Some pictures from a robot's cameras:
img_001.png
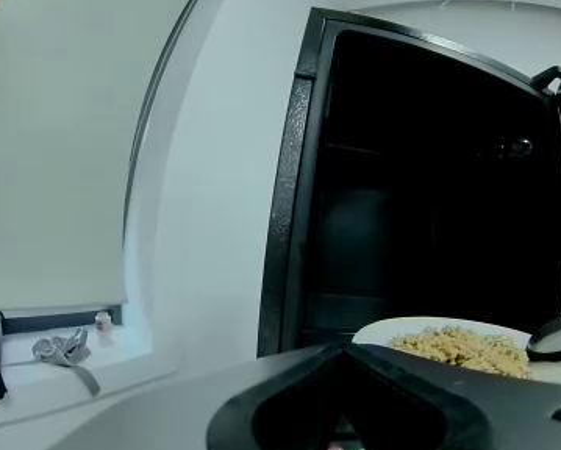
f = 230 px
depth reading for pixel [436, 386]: 2 in.
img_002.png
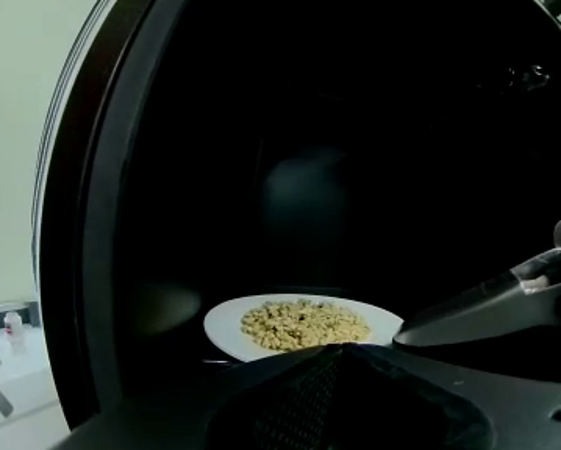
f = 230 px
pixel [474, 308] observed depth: 3 in.
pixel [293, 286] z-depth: 15 in.
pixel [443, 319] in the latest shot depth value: 4 in.
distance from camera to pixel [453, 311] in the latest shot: 4 in.
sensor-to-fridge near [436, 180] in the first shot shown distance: 17 in.
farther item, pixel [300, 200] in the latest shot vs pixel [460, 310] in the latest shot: Pixel [300, 200] in the latest shot.
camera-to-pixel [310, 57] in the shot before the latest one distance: 8 in.
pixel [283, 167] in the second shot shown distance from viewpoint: 15 in.
